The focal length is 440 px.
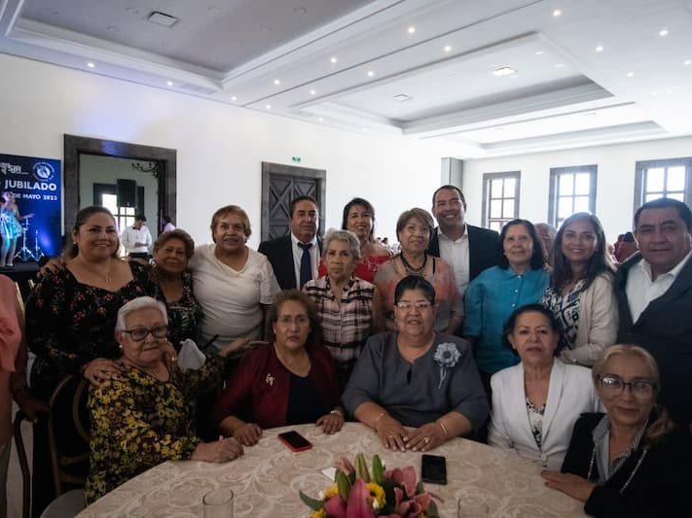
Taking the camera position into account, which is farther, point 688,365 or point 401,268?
point 401,268

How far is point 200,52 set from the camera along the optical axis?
22.9 feet

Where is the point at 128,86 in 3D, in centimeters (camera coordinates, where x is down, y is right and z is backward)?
(-303, -379, -785)

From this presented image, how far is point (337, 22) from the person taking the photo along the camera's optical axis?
5.73 metres

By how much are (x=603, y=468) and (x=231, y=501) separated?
1328 millimetres

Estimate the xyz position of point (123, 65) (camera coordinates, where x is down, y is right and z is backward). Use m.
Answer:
(-3.01, -3.46, -6.97)

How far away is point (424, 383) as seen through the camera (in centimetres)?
209

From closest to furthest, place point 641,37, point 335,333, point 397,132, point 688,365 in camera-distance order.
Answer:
1. point 688,365
2. point 335,333
3. point 641,37
4. point 397,132

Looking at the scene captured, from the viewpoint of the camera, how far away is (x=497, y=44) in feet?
19.6

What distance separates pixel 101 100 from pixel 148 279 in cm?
655

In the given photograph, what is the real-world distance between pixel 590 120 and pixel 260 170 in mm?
7857

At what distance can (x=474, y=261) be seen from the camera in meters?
3.27

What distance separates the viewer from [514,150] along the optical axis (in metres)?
13.4

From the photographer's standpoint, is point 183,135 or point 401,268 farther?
point 183,135

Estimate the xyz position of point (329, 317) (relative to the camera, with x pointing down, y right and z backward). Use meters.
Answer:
(0.34, -0.10, -2.58)

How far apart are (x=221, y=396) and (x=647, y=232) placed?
2.20 meters

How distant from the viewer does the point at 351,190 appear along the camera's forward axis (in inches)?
458

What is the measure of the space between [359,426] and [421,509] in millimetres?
1008

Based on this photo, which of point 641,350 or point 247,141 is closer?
point 641,350

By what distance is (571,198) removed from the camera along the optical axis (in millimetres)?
13459

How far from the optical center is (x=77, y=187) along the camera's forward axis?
745 centimetres

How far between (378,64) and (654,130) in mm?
8251

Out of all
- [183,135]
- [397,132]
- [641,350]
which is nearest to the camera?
[641,350]
